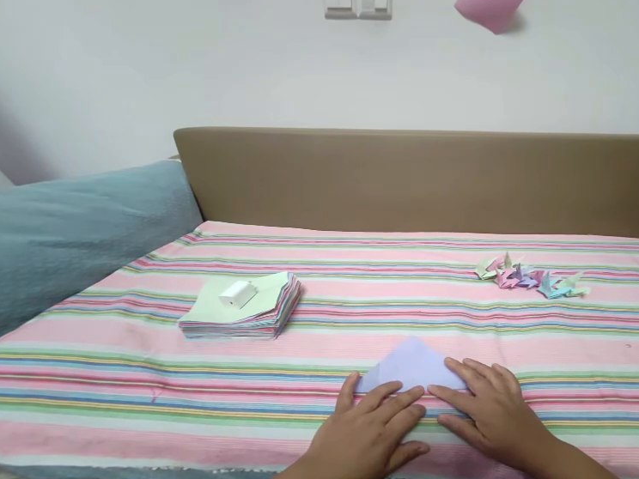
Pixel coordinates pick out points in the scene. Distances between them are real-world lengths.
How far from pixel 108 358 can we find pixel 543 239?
1.028 m

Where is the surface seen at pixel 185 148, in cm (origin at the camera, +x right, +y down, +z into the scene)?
(-35.0, -33.0, 94.8)

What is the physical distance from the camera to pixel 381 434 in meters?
0.251

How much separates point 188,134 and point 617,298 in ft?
3.836

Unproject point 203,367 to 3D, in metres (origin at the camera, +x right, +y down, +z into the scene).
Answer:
(-0.157, 0.241, 0.426)

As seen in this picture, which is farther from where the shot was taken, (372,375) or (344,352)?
(344,352)

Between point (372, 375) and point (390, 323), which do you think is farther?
point (390, 323)

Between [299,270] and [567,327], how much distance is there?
0.552m

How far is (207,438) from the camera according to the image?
0.338m

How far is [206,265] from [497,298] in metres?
0.663

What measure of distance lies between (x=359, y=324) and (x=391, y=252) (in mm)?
314

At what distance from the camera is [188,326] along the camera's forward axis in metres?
0.468

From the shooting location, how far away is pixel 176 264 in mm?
765

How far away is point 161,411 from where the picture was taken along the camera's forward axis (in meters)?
0.374

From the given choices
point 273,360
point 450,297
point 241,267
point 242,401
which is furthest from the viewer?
point 241,267

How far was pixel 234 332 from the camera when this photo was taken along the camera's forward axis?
465 millimetres

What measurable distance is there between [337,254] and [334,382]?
1.377ft

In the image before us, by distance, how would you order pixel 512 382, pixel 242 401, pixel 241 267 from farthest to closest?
1. pixel 241 267
2. pixel 242 401
3. pixel 512 382

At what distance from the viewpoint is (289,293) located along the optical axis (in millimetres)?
499

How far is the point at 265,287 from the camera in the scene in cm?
52.2

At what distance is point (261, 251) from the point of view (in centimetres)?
76.7

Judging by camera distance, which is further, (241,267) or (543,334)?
(241,267)

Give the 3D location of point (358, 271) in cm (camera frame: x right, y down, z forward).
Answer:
(8.9, 9.6, 62.3)
